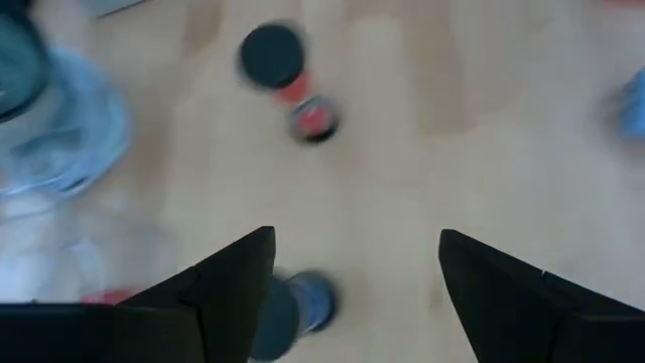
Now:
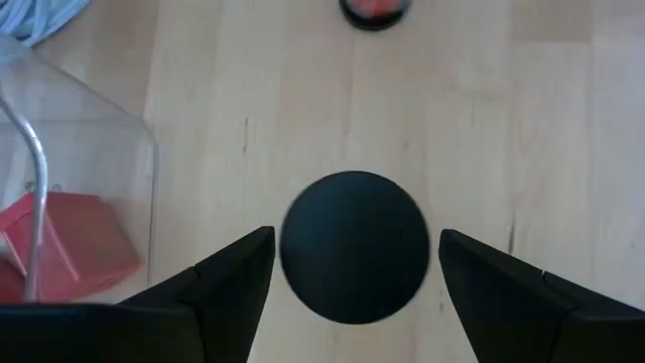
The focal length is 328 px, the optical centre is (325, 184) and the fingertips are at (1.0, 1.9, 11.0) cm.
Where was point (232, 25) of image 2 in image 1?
[220, 152]
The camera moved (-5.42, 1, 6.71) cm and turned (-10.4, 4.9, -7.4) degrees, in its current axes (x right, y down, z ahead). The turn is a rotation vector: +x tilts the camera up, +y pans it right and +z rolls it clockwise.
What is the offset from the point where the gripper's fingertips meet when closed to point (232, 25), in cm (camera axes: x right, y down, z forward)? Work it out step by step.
Match in image 1: (220, 152)
Lens distortion: small
Corrected for the turn = (220, 152) rotated by (10.4, -4.9, 7.4) degrees = (193, 72)
Parallax in y = 72 - 25 = 47 px
Pixels from centre = 72 - 184 = -112 px
Depth = (focal length * move down - pixels from centre * move ahead) / parallax = (328 * 1 - (-112) * 6.71) / 47 = (328 - (-751.52)) / 47 = 1079.52 / 47 = 23.0 cm
Right of the camera ~ -6.6 cm
Down from the camera ~ -11.3 cm
From the fingertips = (right, down, depth) - fingertips = (-6.6, -11.3, 23.0) - (1.0, 1.9, 11.0) = (-7.6, -13.2, 12.0) cm
Would closing now pinch that exact spot? no
